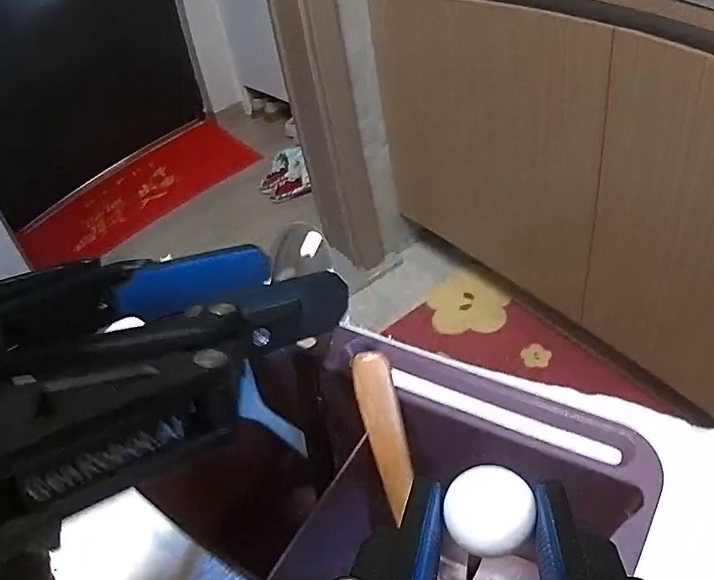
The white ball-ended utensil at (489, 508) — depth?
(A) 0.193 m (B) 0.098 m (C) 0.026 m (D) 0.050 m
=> B
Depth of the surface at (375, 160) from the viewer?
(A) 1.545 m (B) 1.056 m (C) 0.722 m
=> B
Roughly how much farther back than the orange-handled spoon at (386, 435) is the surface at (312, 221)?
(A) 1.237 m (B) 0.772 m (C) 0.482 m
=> A
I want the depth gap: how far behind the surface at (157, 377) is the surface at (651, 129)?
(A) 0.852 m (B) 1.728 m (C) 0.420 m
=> C
